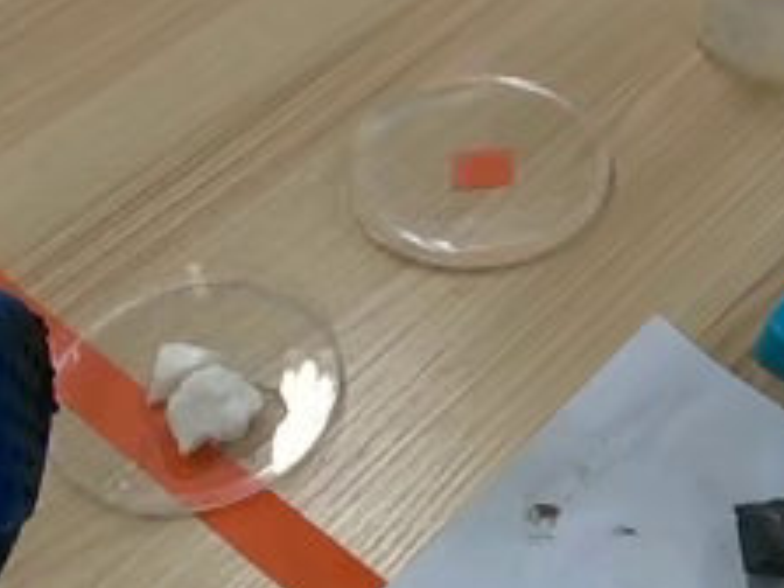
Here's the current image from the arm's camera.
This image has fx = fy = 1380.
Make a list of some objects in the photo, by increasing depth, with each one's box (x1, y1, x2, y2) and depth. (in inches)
1. white chunk: [164, 360, 262, 455]; 15.8 in
2. clear petri dish: [49, 276, 346, 518]; 16.0 in
3. white chunk: [147, 343, 220, 402]; 16.2 in
4. clear petri dish: [350, 77, 612, 270]; 18.7 in

